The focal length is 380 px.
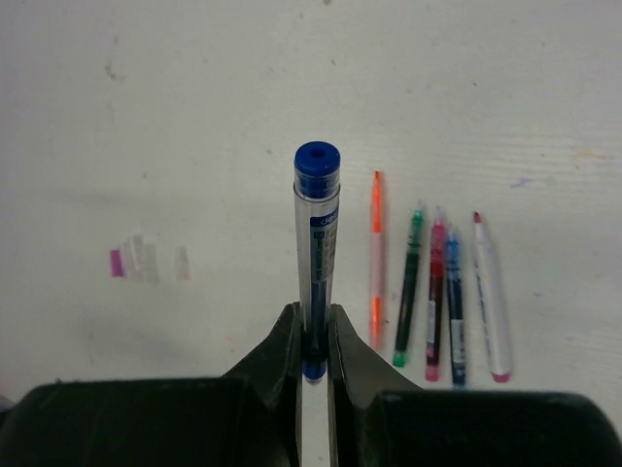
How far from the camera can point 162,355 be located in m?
0.41

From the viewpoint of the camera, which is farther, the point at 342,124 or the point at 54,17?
the point at 54,17

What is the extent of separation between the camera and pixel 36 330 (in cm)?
52.4

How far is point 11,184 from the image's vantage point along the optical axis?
524 millimetres

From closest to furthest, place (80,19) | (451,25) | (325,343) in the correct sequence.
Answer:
(325,343) → (451,25) → (80,19)

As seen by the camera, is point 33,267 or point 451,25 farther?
point 33,267

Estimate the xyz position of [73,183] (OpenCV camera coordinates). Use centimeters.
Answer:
(-29.7, -6.8, 45.8)

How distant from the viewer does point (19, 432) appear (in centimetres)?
3.1

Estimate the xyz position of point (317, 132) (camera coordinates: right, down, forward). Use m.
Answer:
(-0.001, -0.085, 0.305)

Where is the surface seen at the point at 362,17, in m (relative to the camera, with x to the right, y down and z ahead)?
(0.032, -0.165, 0.281)

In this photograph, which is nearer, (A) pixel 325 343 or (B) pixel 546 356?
(A) pixel 325 343

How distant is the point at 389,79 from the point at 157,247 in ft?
0.92

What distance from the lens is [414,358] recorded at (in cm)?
28.1

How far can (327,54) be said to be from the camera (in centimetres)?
29.6

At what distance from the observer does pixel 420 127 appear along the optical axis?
0.879 ft

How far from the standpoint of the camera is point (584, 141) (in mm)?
225

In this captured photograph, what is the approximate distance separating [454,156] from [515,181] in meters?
0.04

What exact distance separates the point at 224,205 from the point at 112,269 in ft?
0.60

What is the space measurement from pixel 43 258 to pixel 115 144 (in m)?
0.21

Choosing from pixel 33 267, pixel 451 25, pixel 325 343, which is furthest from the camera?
pixel 33 267

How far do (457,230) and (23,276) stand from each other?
57.6 cm

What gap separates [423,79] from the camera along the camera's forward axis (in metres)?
0.26

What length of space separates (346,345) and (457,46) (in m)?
0.24
